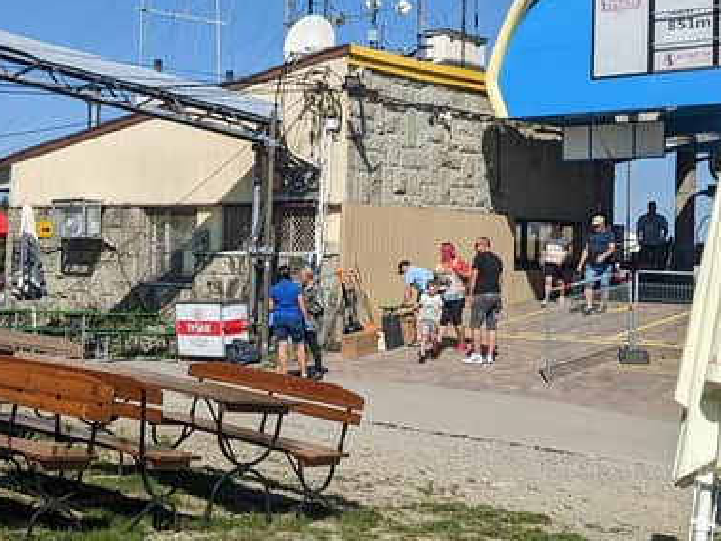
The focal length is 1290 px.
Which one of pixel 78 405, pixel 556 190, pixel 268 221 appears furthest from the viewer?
pixel 556 190

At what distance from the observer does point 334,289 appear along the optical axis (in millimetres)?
20737

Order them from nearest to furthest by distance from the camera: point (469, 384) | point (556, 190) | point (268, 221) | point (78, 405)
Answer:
point (78, 405)
point (469, 384)
point (268, 221)
point (556, 190)

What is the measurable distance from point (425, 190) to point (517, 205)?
2.63 m

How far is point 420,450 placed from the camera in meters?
11.2

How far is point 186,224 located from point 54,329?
12.7ft

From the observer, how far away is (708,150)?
2634cm

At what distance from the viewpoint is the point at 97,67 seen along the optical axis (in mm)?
20297

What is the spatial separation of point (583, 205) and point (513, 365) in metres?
8.48

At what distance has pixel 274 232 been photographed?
70.8 feet

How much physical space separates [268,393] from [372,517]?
1.27m

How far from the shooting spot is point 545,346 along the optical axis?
19139 mm

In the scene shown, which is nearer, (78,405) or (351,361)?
(78,405)

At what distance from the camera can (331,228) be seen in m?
20.9

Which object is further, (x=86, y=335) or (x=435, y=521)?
(x=86, y=335)

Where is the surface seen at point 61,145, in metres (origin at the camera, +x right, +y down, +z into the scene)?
(-6.01, -2.52, 25.81)

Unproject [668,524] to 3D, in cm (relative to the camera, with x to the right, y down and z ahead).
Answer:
(197, 163, 836)

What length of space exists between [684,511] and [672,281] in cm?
1326

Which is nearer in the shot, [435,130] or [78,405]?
[78,405]

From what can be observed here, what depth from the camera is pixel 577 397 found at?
52.3ft

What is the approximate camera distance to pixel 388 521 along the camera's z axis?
7700 mm

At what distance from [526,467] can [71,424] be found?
3698mm

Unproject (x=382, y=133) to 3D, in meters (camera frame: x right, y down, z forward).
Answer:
(0.36, -2.28, 21.56)
